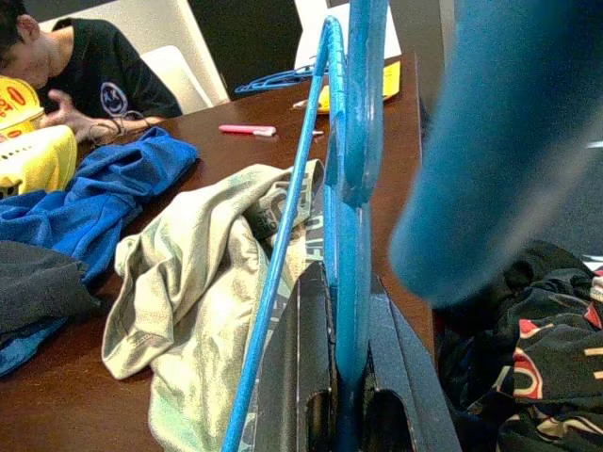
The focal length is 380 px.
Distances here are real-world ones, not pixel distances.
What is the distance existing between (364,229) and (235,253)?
0.187 metres

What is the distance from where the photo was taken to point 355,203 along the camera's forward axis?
0.065m

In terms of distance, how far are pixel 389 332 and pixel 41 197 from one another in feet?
1.414

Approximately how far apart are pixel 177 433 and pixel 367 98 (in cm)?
18.3

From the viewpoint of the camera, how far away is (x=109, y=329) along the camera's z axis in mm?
261

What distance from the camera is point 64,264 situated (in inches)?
12.05

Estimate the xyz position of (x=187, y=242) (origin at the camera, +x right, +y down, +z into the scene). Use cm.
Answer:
(-7.5, 1.4, 25.4)

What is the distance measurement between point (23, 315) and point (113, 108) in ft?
2.976

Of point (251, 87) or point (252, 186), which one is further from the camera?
point (251, 87)

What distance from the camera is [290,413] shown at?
6.4cm

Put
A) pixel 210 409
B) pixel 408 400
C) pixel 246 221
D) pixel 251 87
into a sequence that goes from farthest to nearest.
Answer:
pixel 251 87
pixel 246 221
pixel 210 409
pixel 408 400

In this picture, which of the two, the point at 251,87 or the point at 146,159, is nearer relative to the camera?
the point at 146,159

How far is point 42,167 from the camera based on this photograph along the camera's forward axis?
42.1cm

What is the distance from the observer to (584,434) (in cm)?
24.6

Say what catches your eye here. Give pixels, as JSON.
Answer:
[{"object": "hanger", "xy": [347, 282]}]

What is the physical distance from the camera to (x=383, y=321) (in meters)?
0.080

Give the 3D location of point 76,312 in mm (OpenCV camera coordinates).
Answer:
(-174, 71, 300)

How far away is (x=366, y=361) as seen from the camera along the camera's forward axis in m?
0.071
